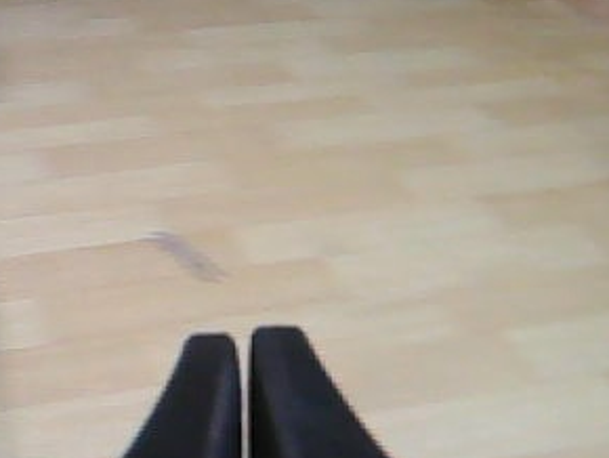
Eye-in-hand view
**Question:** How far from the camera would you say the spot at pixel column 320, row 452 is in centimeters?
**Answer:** ~9 centimetres.

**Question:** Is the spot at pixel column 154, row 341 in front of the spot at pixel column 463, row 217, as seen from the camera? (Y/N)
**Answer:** Y.

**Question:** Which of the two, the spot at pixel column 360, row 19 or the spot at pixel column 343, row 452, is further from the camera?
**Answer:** The spot at pixel column 360, row 19.

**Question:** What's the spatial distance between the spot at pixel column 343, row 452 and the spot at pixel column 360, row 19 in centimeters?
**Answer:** ~276 centimetres.

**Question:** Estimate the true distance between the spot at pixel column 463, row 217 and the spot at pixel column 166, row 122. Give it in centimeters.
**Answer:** ~67 centimetres.

